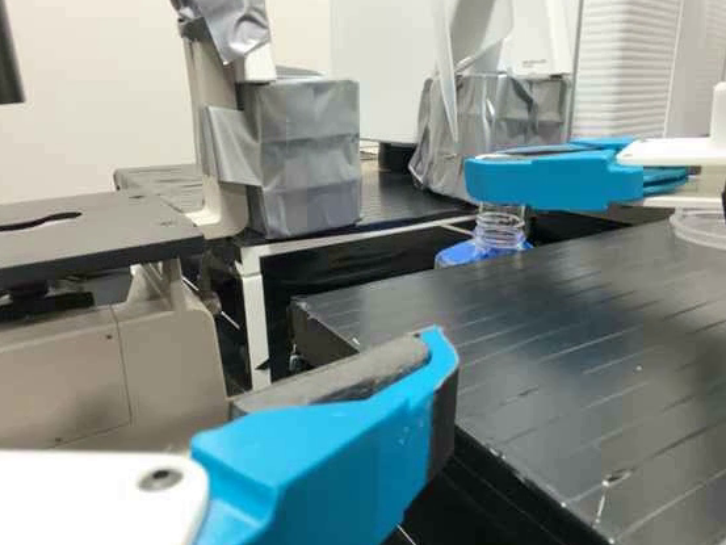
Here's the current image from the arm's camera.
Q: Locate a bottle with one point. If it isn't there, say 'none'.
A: 502,233
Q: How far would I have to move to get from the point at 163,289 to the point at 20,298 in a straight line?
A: 8.7 cm.
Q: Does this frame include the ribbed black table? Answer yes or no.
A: Yes.
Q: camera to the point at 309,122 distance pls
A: 41.4 cm.
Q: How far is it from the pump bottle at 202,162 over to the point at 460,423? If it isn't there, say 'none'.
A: none
